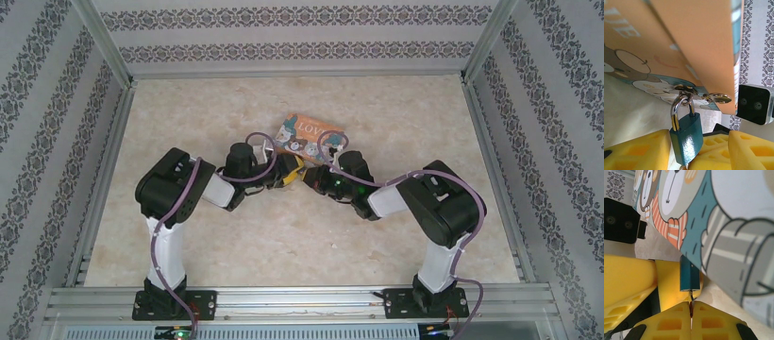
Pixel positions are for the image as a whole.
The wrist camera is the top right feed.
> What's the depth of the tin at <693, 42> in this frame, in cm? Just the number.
4.2
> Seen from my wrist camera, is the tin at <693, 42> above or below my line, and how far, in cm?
up 6.5
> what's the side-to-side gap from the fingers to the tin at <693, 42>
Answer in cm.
left 0.2
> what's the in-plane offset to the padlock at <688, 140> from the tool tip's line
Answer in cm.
left 0.8 / down 0.1
